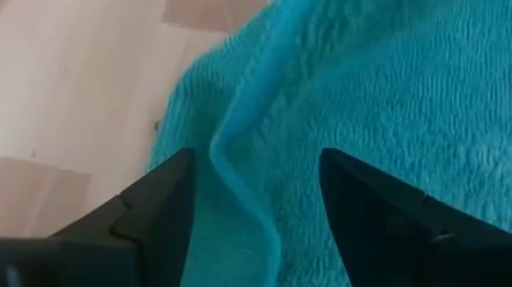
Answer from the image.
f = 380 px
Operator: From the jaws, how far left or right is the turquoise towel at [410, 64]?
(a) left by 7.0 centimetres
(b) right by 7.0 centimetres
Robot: b
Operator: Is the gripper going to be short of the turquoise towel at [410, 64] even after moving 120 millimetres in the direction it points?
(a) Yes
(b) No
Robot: b
